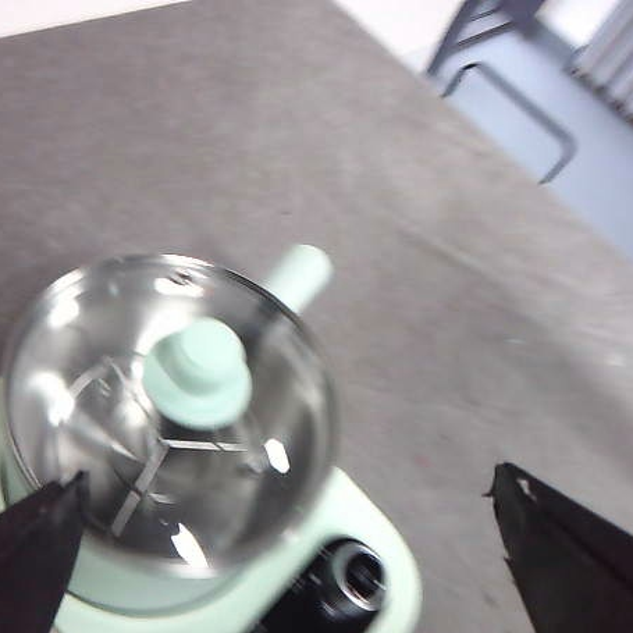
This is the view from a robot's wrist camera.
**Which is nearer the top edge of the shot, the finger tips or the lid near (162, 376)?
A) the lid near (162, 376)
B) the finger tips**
A

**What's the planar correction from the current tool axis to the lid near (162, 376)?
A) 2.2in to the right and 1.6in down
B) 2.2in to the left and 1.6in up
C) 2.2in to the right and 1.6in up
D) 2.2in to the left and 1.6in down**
D

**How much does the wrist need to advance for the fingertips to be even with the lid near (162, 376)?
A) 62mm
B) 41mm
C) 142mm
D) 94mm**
C

